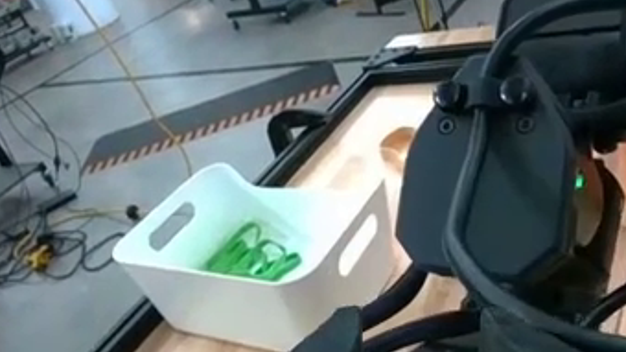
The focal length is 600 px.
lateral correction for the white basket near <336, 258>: Left
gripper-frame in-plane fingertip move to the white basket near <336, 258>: Left 0.032 metres, down 0.100 metres
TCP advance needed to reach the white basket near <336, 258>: 0.271 metres
